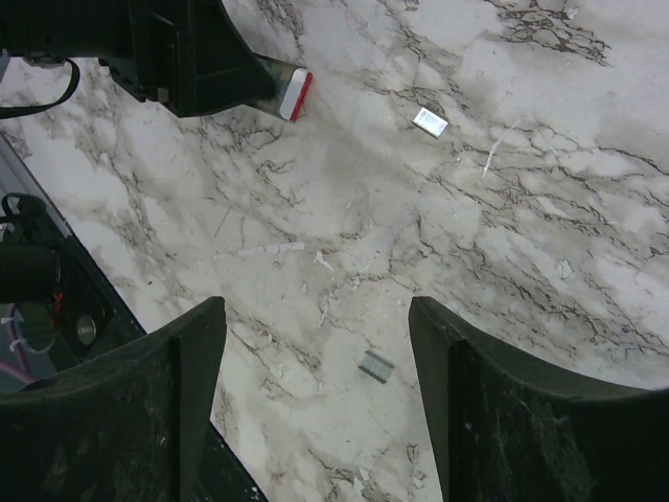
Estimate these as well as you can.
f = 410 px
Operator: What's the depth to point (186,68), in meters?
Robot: Estimated at 0.234 meters.
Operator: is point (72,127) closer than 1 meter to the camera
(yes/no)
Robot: yes
